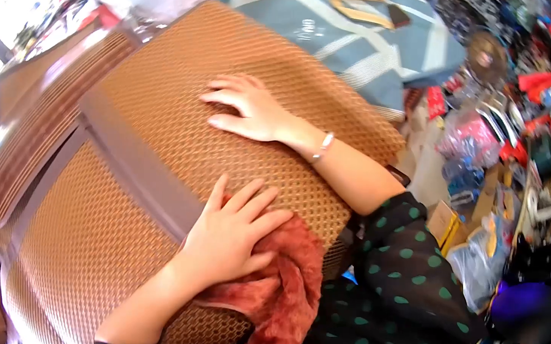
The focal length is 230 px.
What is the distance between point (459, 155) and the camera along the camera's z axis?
54.43 inches

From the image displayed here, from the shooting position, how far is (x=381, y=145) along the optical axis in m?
0.362

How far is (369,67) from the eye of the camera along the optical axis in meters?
0.392

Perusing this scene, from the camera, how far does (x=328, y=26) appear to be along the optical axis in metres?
0.452

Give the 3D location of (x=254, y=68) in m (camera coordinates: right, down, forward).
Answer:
(-0.034, -0.186, 0.388)

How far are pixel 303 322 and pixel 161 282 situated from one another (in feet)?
0.565

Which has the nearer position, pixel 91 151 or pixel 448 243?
pixel 91 151

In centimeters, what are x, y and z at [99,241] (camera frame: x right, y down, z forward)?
(-27.0, 11.2, 27.5)

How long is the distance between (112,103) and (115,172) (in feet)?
0.420

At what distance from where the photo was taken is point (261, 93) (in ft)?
1.109

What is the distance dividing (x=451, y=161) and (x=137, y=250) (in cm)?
202.5

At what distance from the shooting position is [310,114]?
391 millimetres

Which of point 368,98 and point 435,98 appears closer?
point 368,98

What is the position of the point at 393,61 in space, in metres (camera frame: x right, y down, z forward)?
(0.247, -0.221, 0.393)

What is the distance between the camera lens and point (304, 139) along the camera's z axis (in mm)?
332

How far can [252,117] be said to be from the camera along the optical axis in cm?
32.8

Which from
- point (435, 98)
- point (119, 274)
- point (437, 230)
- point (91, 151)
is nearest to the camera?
point (119, 274)

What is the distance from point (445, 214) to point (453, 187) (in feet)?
2.013

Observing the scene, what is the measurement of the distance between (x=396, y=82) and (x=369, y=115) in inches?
4.53

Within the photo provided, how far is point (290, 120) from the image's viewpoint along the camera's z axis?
0.334 metres

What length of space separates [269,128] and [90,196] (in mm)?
318

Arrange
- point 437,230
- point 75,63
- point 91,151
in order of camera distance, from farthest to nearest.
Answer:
1. point 437,230
2. point 75,63
3. point 91,151

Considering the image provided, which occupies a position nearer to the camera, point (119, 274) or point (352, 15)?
point (119, 274)
